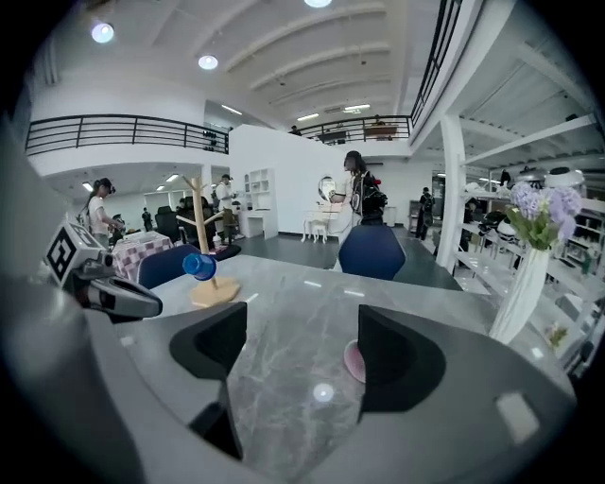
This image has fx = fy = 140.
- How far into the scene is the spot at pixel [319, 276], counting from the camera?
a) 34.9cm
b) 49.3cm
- b) 49.3cm
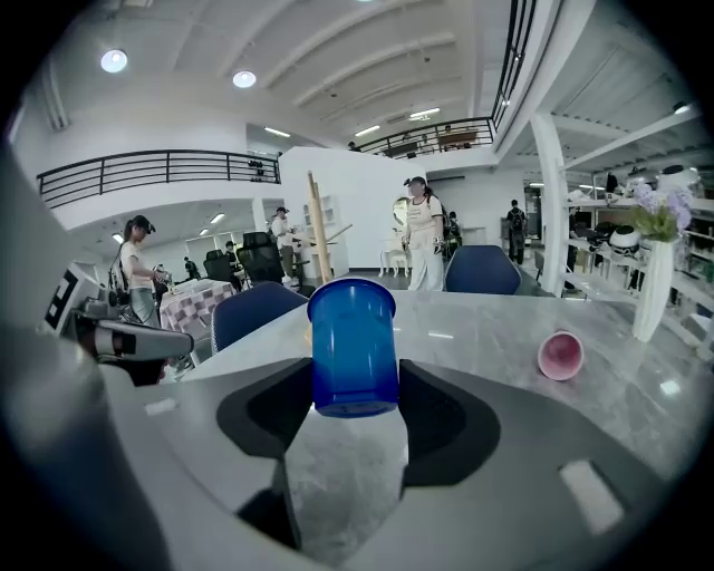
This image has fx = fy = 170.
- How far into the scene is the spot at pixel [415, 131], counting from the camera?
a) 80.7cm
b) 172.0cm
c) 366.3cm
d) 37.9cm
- c) 366.3cm
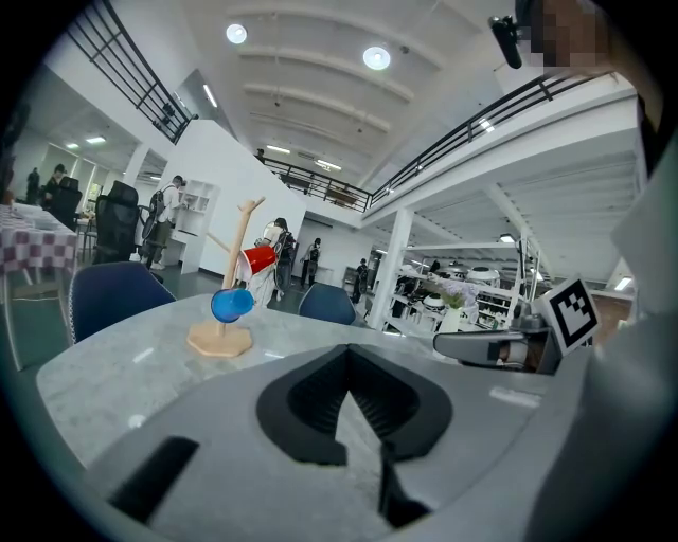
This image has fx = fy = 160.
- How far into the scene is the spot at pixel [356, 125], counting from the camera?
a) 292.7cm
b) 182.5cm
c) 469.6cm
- c) 469.6cm
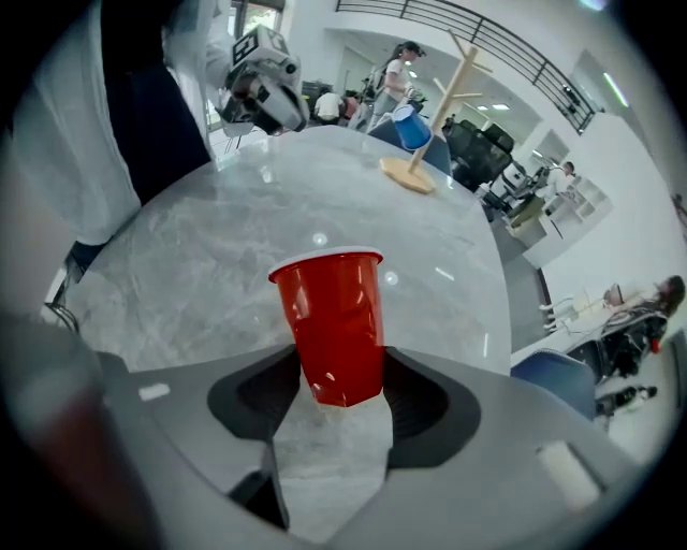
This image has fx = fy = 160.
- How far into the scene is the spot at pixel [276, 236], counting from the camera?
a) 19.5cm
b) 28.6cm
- a) 19.5cm
